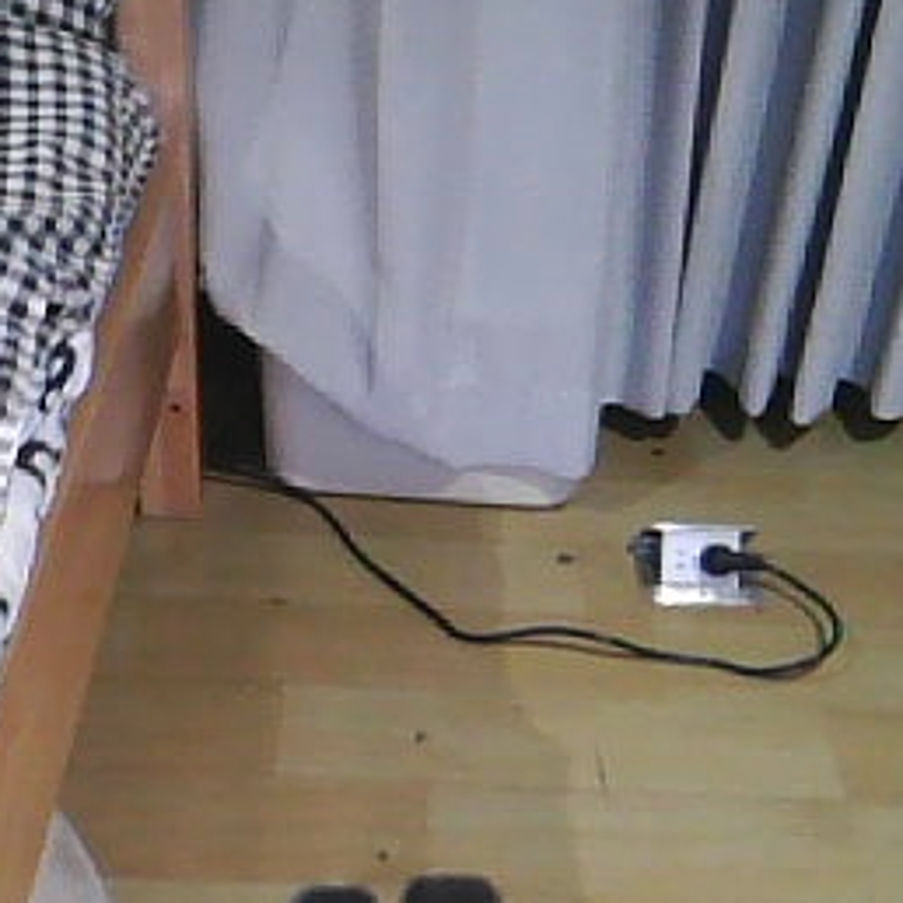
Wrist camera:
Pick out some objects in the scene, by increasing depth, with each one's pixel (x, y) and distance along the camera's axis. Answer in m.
black power cord: [827, 624]; 1.726 m
white power outlet: [680, 579]; 1.760 m

